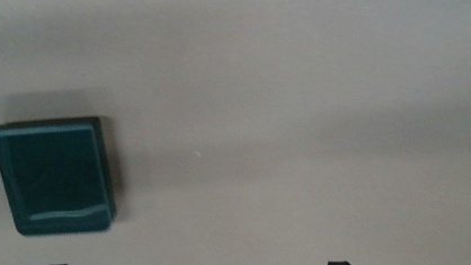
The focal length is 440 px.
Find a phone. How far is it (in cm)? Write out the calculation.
Pixel: (53, 177)
Opposite edges: (4, 184), (109, 169)
Size in pixels = sqrt((109 - 4)**2 + (184 - 169)**2) = 106 px
Physical size ~ 7.2 cm
Depth = focal length * physical size / size in pixels = 440 * 7.2 / 106 = 29.9 cm
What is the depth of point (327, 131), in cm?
29.9
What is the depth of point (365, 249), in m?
0.33
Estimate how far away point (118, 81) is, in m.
0.29
